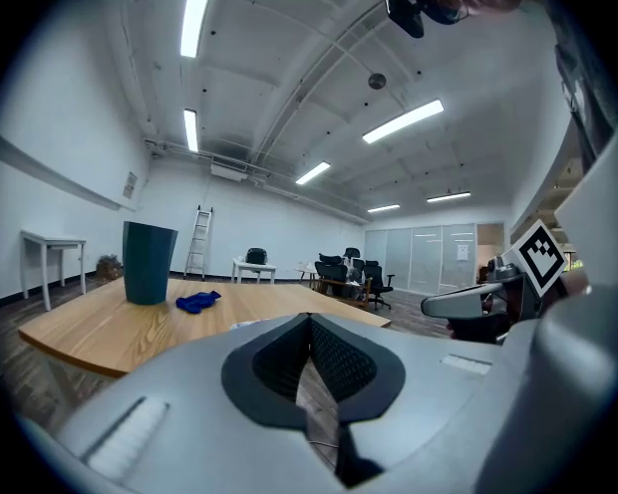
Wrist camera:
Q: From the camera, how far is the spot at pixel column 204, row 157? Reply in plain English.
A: In camera coordinates, the spot at pixel column 204, row 157 has a depth of 2.86 m.
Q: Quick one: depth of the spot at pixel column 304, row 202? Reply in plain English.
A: Seen from the camera, the spot at pixel column 304, row 202 lies at a depth of 5.07 m.
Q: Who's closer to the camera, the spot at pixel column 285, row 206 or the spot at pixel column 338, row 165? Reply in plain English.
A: Of the spot at pixel column 285, row 206 and the spot at pixel column 338, row 165, the shallower in depth is the spot at pixel column 338, row 165.
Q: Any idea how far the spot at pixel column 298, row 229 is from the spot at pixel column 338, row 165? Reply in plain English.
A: The straight-line distance between the spot at pixel column 298, row 229 and the spot at pixel column 338, row 165 is 2.36 m.
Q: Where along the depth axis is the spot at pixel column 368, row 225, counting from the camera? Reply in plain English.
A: From where the picture was taken, the spot at pixel column 368, row 225 is about 6.59 m away.
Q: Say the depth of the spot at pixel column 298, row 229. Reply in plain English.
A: In this image, the depth of the spot at pixel column 298, row 229 is roughly 4.91 m.
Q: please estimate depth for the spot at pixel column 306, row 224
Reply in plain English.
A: Measured from the camera, the spot at pixel column 306, row 224 is 5.08 m away.
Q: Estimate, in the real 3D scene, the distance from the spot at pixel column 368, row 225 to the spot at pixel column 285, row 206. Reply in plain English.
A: A straight line from the spot at pixel column 368, row 225 to the spot at pixel column 285, row 206 would be 3.99 m long.
